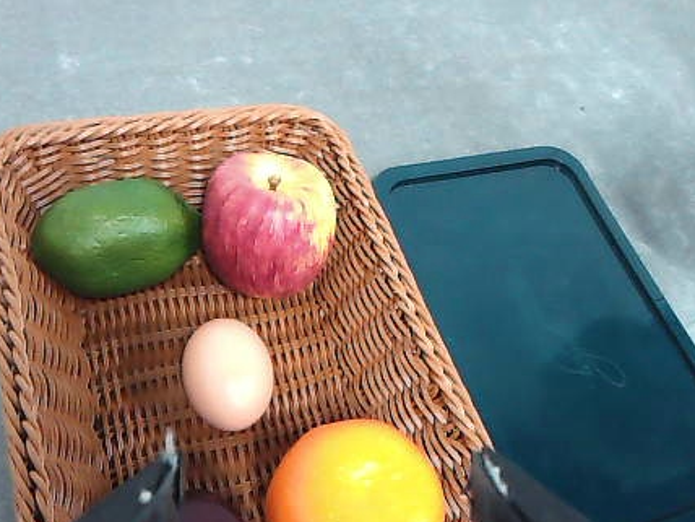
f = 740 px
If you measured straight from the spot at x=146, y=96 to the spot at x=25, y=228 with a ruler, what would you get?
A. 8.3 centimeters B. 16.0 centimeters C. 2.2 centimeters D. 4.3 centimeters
B
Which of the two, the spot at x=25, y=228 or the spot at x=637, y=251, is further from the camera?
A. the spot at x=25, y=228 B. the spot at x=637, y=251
B
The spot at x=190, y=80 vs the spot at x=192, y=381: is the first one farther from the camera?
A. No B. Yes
B
